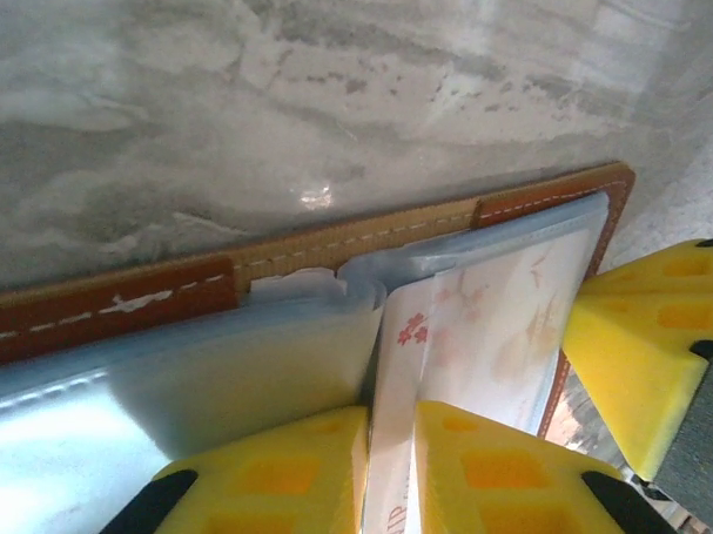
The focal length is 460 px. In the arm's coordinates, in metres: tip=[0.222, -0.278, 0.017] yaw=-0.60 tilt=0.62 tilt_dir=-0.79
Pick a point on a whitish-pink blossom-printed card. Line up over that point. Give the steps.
Whitish-pink blossom-printed card: pixel (471, 333)
Spot straight below the gripper: (388, 426)
Offset right in the image ≈ 0.020 m
Offset up in the image ≈ 0.016 m
Image right, in the arm's axes = (cos(yaw), sin(yaw)) = (cos(-0.60), sin(-0.60)) = (0.825, -0.565)
Image up, in the arm's axes = (-sin(yaw), cos(yaw)) = (0.565, 0.825)
Move = offset right · image right + offset up · image up = 0.020 · (0.825, -0.565) + 0.016 · (0.565, 0.825) = (0.026, 0.002) m
Target = tip + move = (0.222, -0.278) + (0.026, 0.002) = (0.248, -0.276) m
Distance to move = √(0.026² + 0.002²) = 0.026 m
Lined up already (within 0.02 m)? 0.026 ≥ 0.02, so no
